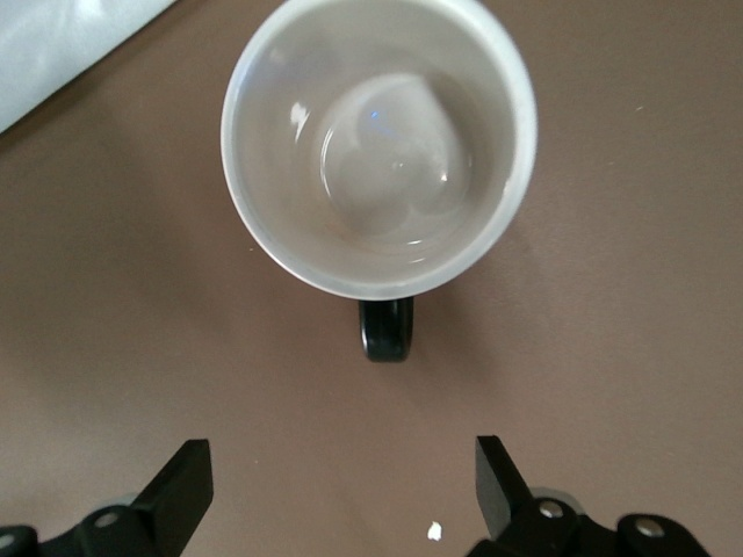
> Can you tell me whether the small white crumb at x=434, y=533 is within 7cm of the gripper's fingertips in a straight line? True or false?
false
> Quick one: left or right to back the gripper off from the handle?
left
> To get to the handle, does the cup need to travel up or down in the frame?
down
